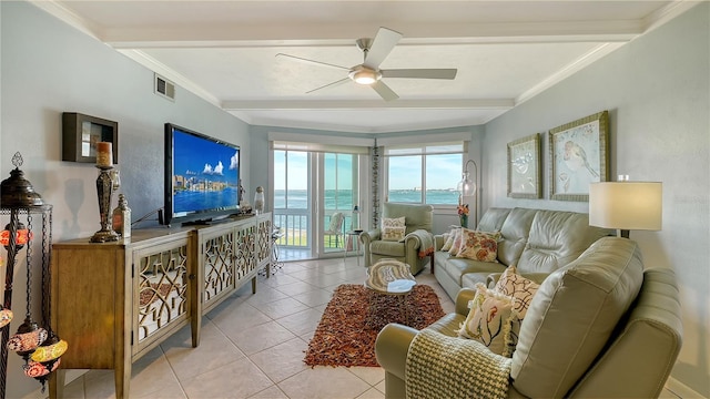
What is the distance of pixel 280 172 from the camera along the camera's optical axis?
5.30 m

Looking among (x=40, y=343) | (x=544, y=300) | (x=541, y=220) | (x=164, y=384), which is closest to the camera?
(x=544, y=300)

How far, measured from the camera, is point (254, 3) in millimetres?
1956

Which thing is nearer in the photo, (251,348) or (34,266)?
(34,266)

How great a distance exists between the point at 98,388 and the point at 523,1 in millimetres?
3581

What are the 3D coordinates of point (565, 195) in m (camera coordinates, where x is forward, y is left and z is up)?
(3.11, -2.10, 0.04)

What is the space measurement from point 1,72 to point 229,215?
2.23 metres

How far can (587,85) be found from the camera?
279 centimetres

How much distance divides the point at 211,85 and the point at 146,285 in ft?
7.86

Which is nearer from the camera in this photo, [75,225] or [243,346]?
[75,225]

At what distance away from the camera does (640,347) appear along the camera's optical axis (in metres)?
0.84

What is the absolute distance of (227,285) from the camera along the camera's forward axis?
3.00 meters

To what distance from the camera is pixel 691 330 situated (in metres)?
1.91

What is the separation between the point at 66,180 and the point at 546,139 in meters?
4.26

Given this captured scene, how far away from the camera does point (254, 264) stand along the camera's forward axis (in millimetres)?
3662

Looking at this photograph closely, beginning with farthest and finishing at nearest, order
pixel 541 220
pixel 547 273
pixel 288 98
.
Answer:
pixel 288 98 > pixel 541 220 > pixel 547 273

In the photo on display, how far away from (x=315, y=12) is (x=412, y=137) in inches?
143

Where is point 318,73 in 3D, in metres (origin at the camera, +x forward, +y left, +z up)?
(3.09, 0.36, 1.25)

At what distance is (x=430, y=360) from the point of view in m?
1.22

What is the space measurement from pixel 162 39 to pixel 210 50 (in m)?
0.41

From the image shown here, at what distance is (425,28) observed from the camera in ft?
7.14

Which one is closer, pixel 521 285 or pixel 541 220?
pixel 521 285

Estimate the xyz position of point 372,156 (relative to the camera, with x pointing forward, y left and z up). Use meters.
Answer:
(5.78, -0.32, 0.79)
